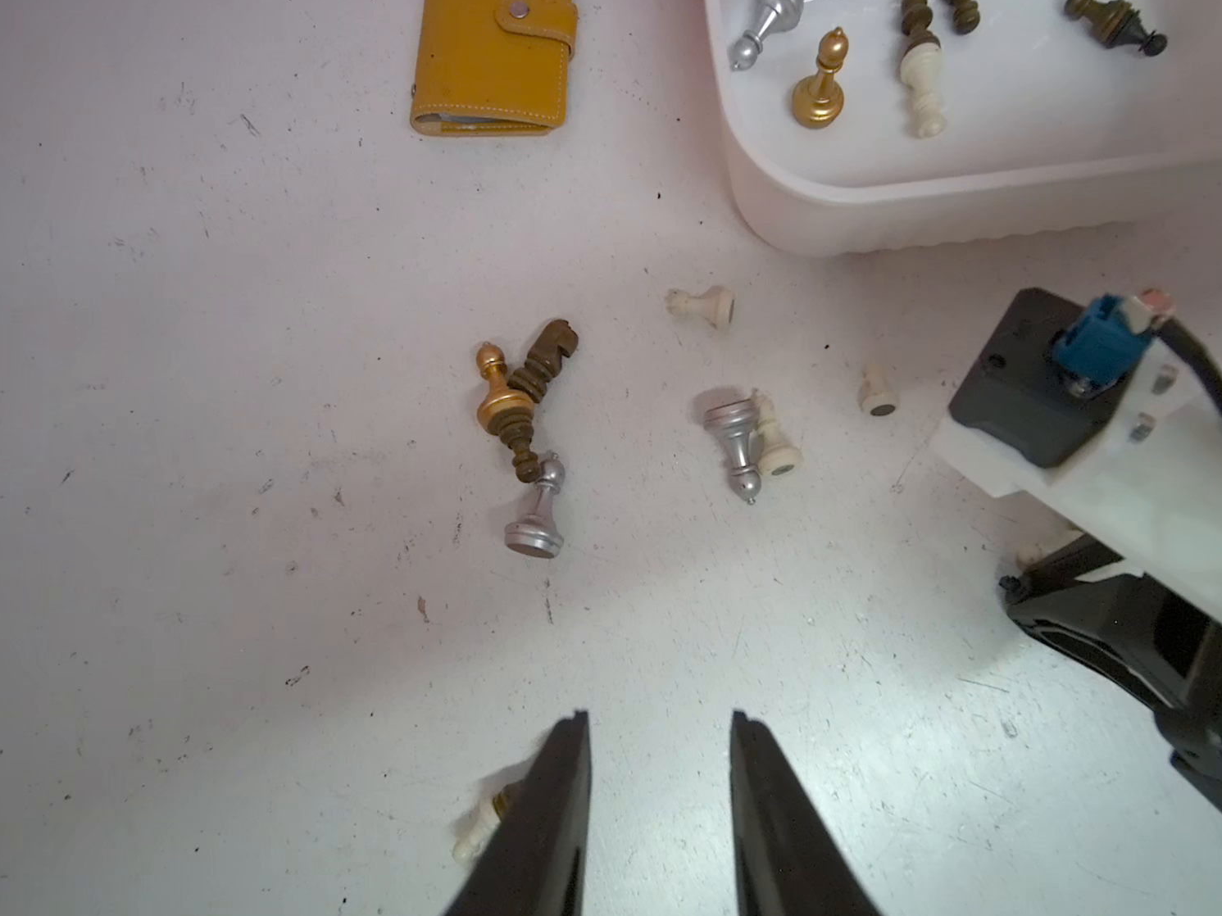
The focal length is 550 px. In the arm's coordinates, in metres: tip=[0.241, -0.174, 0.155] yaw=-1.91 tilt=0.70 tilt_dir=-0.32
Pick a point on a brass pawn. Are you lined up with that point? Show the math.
Brass pawn: at (507, 410)
Where the gripper would land if it went straight down: (661, 649)
Offset right in the image ≈ -0.066 m
Offset up in the image ≈ 0.094 m
Image right, in the arm's axes = (cos(yaw), sin(yaw)) = (cos(-1.91), sin(-1.91)) = (-0.333, -0.943)
Image up, in the arm's axes = (-sin(yaw), cos(yaw)) = (0.943, -0.333)
Move = offset right × image right + offset up × image up = -0.066 × (-0.333, -0.943) + 0.094 × (0.943, -0.333) = (0.111, 0.031) m
Goal = tip + move = (0.241, -0.174) + (0.111, 0.031) = (0.352, -0.143) m
Length of the move = √(0.111² + 0.031²) = 0.115 m
Lined up (within 0.02 m)? 0.115 ≥ 0.02, so no
